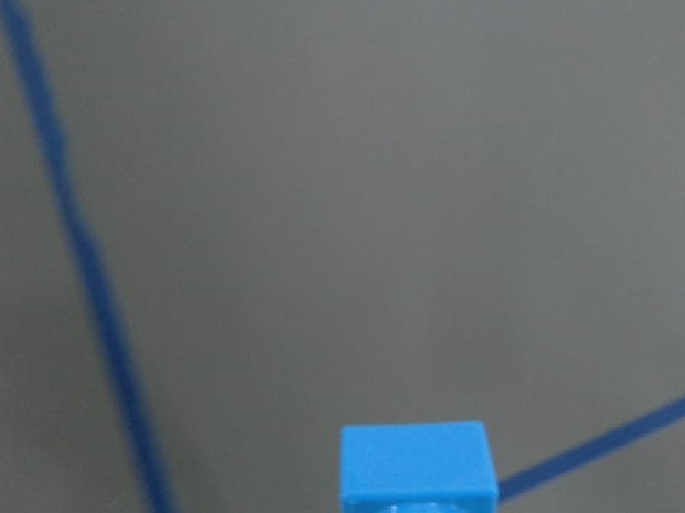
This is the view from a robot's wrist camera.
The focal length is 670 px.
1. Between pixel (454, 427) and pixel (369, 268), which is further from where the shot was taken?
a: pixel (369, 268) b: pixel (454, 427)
a: pixel (369, 268)
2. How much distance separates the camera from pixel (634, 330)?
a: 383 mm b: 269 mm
a: 383 mm
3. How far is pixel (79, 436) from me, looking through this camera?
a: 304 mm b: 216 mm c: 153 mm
a: 304 mm
